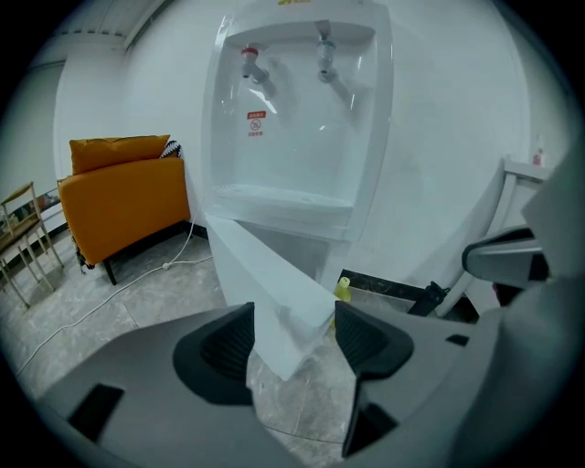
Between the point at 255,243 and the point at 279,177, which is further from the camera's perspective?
the point at 279,177

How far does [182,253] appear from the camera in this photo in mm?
696

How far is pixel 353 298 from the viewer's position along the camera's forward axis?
584 millimetres

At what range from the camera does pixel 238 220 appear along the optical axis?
0.790 ft

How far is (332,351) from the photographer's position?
1.200 ft

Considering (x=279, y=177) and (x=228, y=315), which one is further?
(x=279, y=177)

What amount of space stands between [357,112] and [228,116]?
20.6 centimetres

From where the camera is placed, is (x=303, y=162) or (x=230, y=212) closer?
(x=303, y=162)

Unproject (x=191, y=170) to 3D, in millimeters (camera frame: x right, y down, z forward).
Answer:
(-582, -365, 659)

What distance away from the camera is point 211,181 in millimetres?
221

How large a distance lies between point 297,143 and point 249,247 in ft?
0.555

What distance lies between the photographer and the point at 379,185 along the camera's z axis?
417 mm

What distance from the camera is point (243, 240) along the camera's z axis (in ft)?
0.479

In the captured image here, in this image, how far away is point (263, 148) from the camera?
204 millimetres

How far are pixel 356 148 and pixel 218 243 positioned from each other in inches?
8.81

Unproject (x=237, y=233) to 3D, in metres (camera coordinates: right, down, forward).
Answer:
(-0.064, 0.001, 0.156)

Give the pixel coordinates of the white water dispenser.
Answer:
[306, 119]

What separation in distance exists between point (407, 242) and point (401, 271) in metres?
0.158
